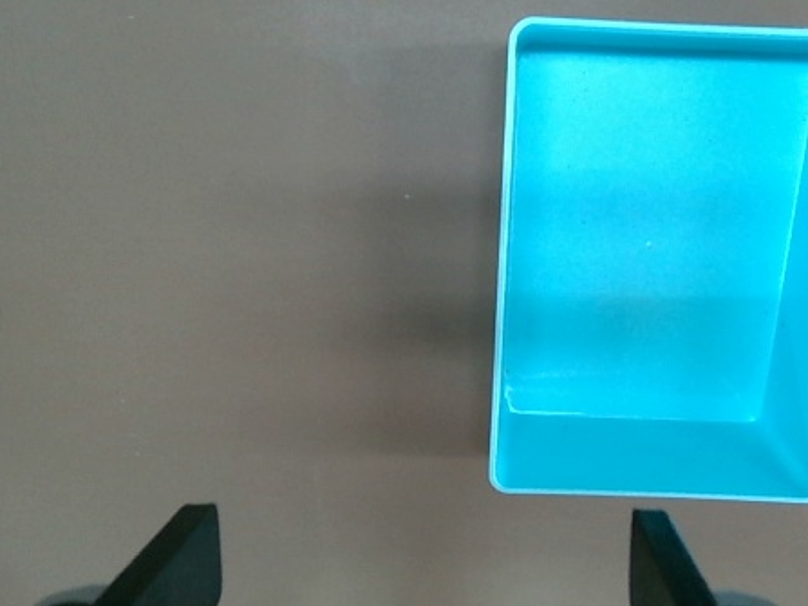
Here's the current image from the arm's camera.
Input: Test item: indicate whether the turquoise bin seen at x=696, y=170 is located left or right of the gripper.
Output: right
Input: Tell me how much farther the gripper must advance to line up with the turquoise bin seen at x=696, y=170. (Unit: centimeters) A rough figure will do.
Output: 38 cm
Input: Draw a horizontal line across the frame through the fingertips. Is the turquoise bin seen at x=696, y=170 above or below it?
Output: above
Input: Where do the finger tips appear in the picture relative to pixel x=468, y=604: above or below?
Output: above
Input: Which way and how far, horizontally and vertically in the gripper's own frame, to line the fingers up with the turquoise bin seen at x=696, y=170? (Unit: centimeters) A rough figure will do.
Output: 18 cm right / 9 cm up
